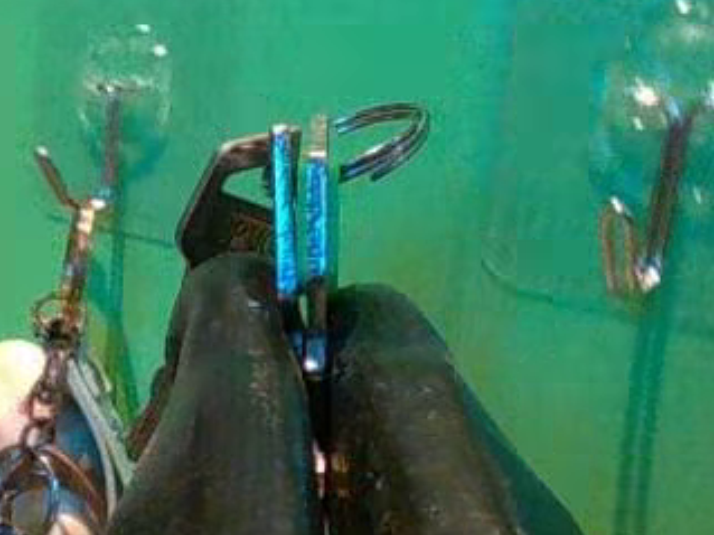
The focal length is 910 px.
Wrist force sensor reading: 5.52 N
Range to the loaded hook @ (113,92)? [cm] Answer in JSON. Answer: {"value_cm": 17.6}
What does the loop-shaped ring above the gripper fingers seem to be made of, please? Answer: The ring seems to be made of shiny metal.
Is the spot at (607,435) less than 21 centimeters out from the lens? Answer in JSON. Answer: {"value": true}
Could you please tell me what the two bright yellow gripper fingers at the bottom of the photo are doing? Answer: The gripper fingers are actually black or very dark, not bright yellow, and they are pinching a small item between them.
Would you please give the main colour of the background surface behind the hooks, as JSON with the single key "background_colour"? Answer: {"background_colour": "green"}
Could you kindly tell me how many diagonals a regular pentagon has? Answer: A regular pentagon has five diagonals.
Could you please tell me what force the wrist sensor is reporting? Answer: 5.52 N
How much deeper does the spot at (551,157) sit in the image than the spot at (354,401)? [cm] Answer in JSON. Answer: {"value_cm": 5.7}
